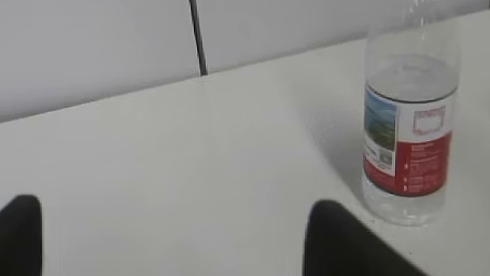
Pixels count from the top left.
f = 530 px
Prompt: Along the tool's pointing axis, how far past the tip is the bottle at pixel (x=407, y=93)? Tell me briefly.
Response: That'd be 23.1 centimetres.

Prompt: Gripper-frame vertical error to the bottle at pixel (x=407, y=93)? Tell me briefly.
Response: Move the gripper 6.3 centimetres down.

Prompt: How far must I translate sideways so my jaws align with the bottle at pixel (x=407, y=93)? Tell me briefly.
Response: 15.7 centimetres right, roughly.

